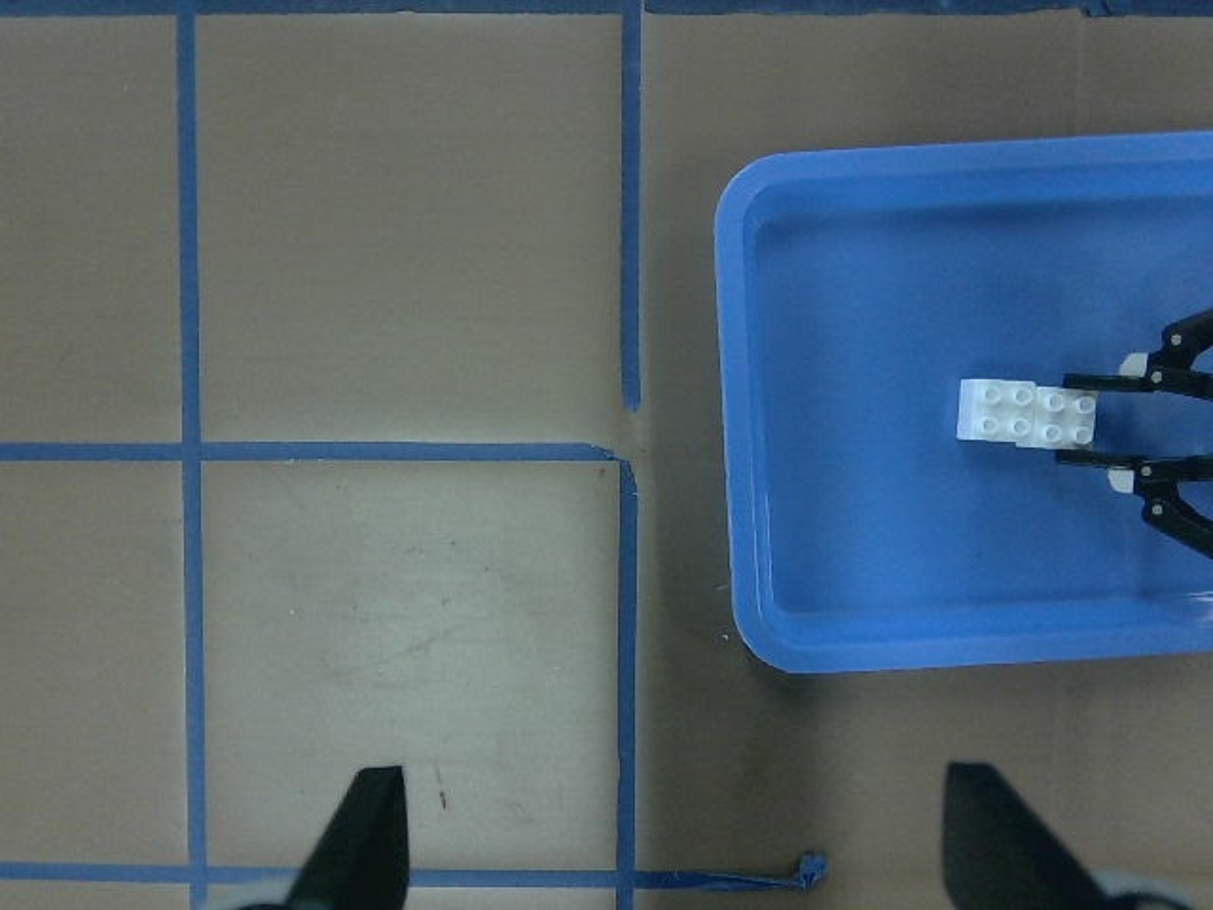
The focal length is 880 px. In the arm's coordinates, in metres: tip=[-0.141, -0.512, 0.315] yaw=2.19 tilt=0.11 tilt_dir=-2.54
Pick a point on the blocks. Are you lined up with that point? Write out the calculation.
Blocks: pixel (1014, 412)
Where the gripper would land: (639, 560)
Offset right in the image ≈ 0.196 m
Offset up in the image ≈ 0.077 m
Image right, in the arm's axes = (cos(yaw), sin(yaw)) = (cos(2.19), sin(2.19)) = (-0.580, 0.814)
Image up, in the arm's axes = (-sin(yaw), cos(yaw)) = (-0.814, -0.580)
Move = offset right × image right + offset up × image up = 0.196 × (-0.580, 0.814) + 0.077 × (-0.814, -0.580) = (-0.176, 0.115) m
New position = tip + move = (-0.141, -0.512) + (-0.176, 0.115) = (-0.317, -0.397) m
Distance to move = √((-0.176)² + 0.115²) = 0.210 m
Lined up (within 0.02 m)? 0.210 ≥ 0.02, so no
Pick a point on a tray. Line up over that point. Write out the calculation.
Tray: pixel (910, 655)
Where the gripper would land: (639, 560)
Offset right in the image ≈ 0.139 m
Offset up in the image ≈ -0.048 m
Image right, in the arm's axes = (cos(yaw), sin(yaw)) = (cos(2.19), sin(2.19)) = (-0.580, 0.814)
Image up, in the arm's axes = (-sin(yaw), cos(yaw)) = (-0.814, -0.580)
Move = offset right × image right + offset up × image up = 0.139 × (-0.580, 0.814) + (-0.048) × (-0.814, -0.580) = (-0.042, 0.141) m
New position = tip + move = (-0.141, -0.512) + (-0.042, 0.141) = (-0.183, -0.371) m
Distance to move = √((-0.042)² + 0.141²) = 0.147 m
Lined up to begin with (within 0.02 m)? 0.147 ≥ 0.02, so no
